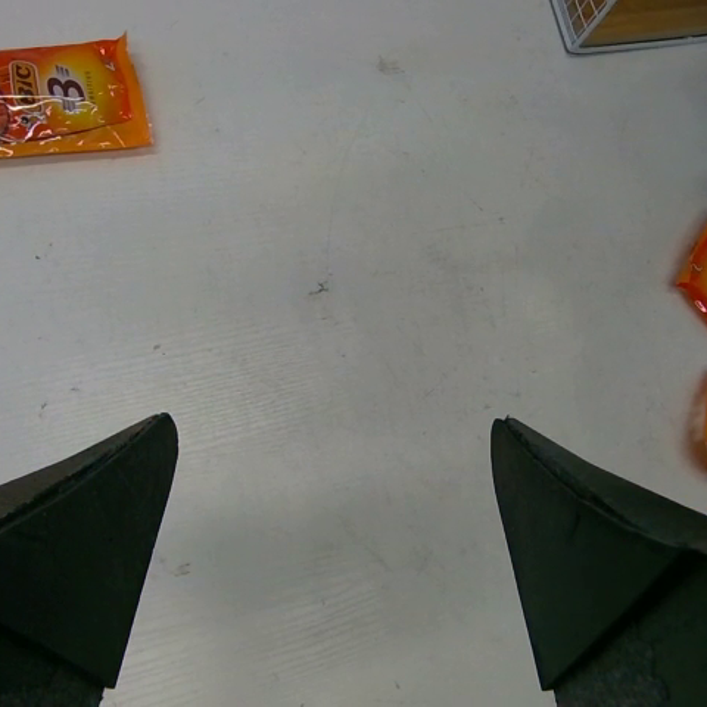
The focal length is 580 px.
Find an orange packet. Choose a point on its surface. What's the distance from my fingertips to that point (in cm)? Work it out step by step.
Where the fingertips would meet: at (335, 426), depth: about 14.9 cm
Orange packet: at (44, 99), depth: about 33.6 cm
Ahead = object depth - fingertip depth = 33.6 - 14.9 = 18.7 cm
Right of the fingertips: about -17.7 cm
Down from the fingertips: about -17.0 cm
Distance = sqrt(ahead^2 + right^2 + down^2) = sqrt(18.7^2 + (-17.7)^2 + (-17.0)^2) = 30.9 cm
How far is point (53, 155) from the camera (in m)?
0.35
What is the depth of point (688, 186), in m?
0.43
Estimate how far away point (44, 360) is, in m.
0.33
